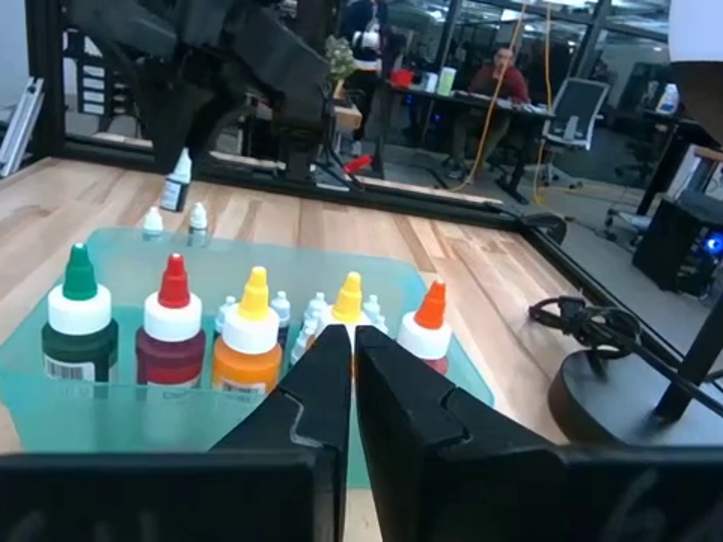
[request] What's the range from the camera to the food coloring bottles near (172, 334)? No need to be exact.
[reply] Approximately 216mm.
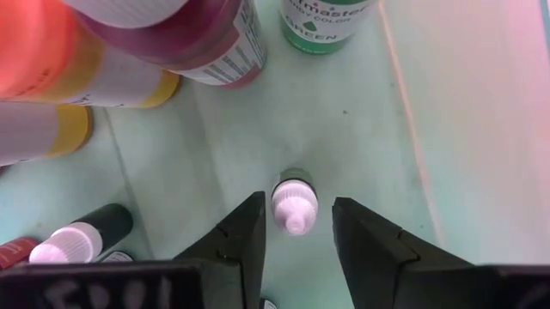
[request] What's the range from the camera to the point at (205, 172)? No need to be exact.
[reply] Approximately 136mm.
